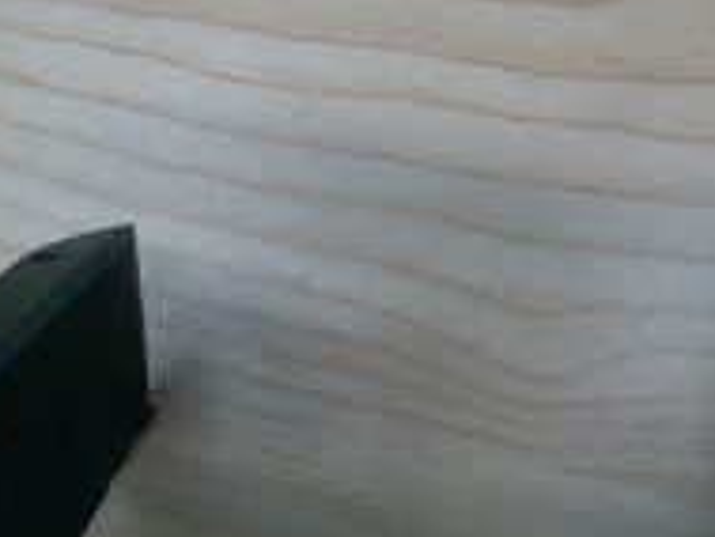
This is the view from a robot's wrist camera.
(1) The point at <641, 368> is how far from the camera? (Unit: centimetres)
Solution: about 10.1 cm
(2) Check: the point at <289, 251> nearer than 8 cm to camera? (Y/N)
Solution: N
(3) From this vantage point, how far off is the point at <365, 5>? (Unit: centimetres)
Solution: about 12.9 cm
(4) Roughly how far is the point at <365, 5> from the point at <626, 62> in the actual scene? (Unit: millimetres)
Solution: about 41 mm
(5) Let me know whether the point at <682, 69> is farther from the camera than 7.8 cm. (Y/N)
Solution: Y
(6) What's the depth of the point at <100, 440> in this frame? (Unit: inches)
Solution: about 3.2 in
